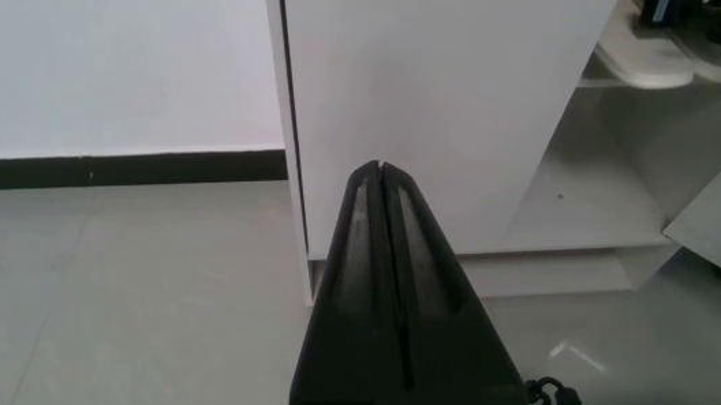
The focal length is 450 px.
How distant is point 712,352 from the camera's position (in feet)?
2.390

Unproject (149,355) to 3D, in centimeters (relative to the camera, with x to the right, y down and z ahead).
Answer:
(-32.9, 23.8, 67.3)

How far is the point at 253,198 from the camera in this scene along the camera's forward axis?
0.850m

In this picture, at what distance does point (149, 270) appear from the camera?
0.755 meters

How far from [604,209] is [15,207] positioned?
41.16 inches

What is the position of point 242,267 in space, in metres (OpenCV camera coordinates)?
(-0.208, 0.114, 0.765)

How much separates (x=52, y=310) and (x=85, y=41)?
43.8 cm

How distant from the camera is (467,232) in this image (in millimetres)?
599

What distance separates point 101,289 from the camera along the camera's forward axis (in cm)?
73.1

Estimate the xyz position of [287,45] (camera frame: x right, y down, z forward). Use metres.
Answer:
(-0.063, -0.133, 0.371)

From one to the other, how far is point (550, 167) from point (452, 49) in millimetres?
422

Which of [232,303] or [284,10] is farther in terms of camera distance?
[232,303]

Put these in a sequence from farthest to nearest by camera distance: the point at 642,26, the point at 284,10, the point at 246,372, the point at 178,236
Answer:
the point at 178,236, the point at 246,372, the point at 642,26, the point at 284,10

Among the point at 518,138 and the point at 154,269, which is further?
the point at 154,269

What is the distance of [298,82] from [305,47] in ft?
0.116

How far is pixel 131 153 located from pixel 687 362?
101.4cm

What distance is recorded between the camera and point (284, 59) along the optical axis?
0.373 m

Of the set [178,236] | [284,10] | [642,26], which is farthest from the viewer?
[178,236]

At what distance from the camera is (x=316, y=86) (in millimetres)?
403

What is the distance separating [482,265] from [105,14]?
71.4 centimetres

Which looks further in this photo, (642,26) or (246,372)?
(246,372)

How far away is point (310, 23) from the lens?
35.8cm

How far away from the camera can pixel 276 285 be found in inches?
29.54
